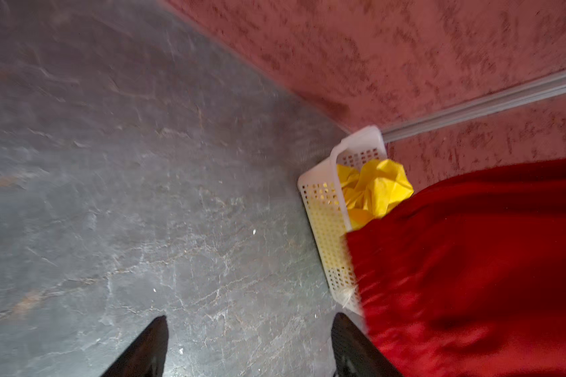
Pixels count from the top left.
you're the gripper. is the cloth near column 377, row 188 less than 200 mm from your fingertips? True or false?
False.
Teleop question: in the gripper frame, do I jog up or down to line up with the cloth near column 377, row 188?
Down.
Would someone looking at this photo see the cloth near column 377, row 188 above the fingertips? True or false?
True.
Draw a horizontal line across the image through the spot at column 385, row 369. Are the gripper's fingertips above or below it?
Above.
